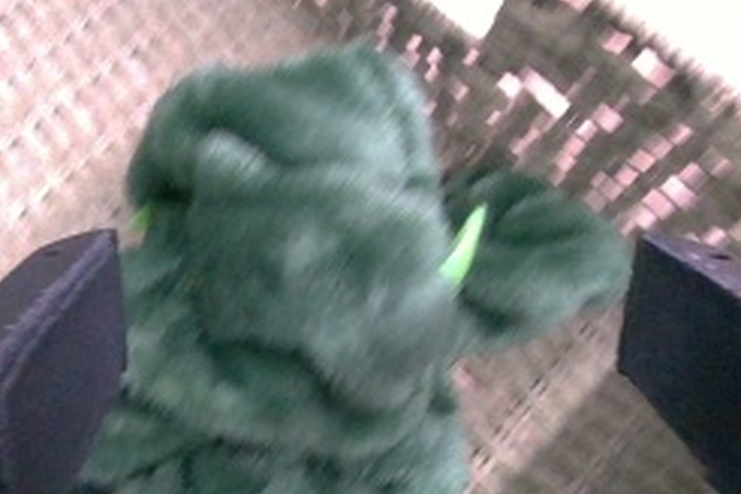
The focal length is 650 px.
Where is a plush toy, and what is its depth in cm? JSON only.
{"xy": [314, 296], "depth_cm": 16.2}
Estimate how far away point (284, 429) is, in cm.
16.9
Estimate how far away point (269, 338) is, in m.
0.166
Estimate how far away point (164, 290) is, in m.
0.180
